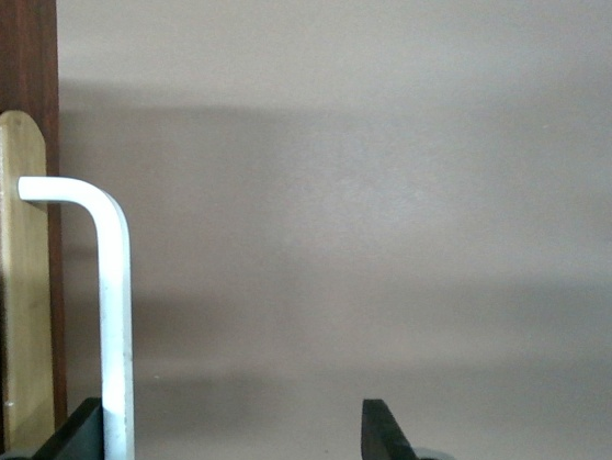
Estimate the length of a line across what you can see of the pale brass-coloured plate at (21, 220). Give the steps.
True span ≈ 11.4 cm
Opposite edges: (18, 111), (29, 446)
Span in the image = sqrt((29 - 18)^2 + (446 - 111)^2) = 335 px
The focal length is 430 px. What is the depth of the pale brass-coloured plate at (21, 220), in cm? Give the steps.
Depth = focal length * true span / span in the image = 430 * 11.4 / 335 = 14.6 cm
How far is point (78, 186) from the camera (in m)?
0.134
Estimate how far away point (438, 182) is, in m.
0.283
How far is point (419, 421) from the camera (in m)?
0.291
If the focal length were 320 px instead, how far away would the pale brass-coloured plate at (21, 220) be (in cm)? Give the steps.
Depth = focal length * true span / span in the image = 320 * 11.4 / 335 = 10.9 cm
